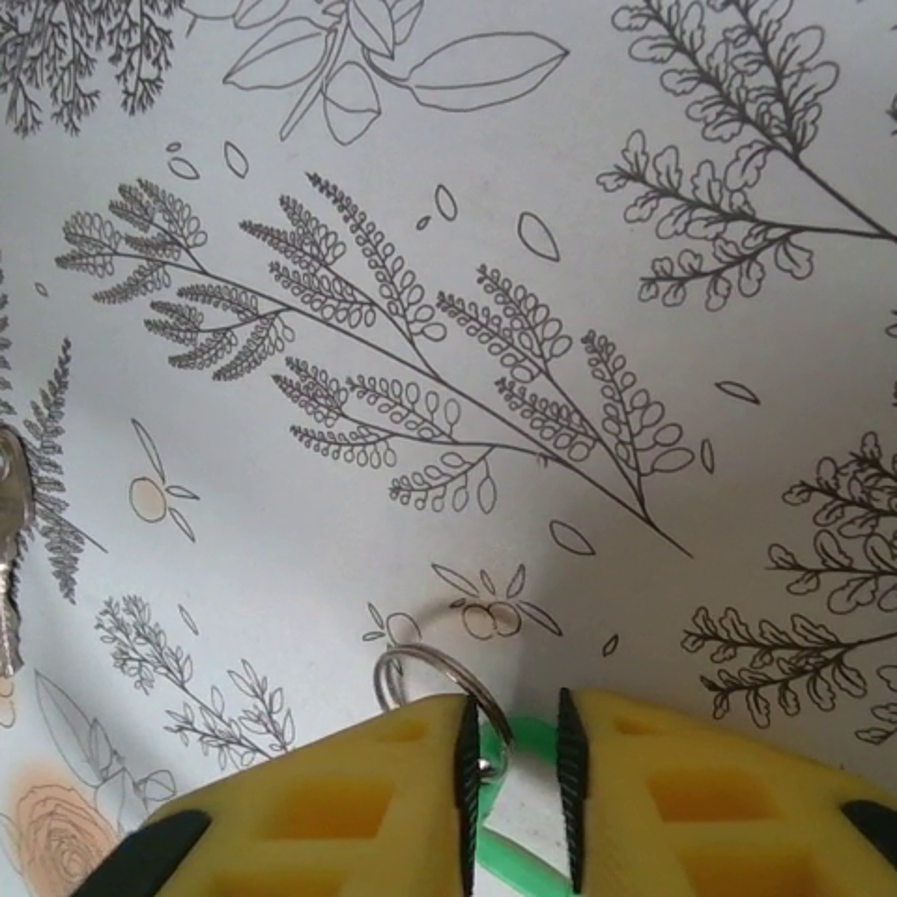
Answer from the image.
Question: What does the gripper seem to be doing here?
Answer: It seems to be picking up or putting down a green tag with a metal ring.

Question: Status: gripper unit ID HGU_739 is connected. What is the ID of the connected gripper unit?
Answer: The connected gripper unit's ID is HGU_739.

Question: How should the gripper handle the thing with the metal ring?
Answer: Grip it firmly by its flat green part so that the loose ring doesn't snag.

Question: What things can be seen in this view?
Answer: Yellow gripper jaws, a green tag with a metal ring, a metal object at the left edge, and a plant-patterned surface.

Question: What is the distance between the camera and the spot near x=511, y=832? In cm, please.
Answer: 10.4 centimetres

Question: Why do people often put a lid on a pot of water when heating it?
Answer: A lid keeps the heat in, so the water boils sooner.

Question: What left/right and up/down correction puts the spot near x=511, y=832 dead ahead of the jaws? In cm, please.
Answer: 0.1 centimetres left, then 2.2 centimetres down

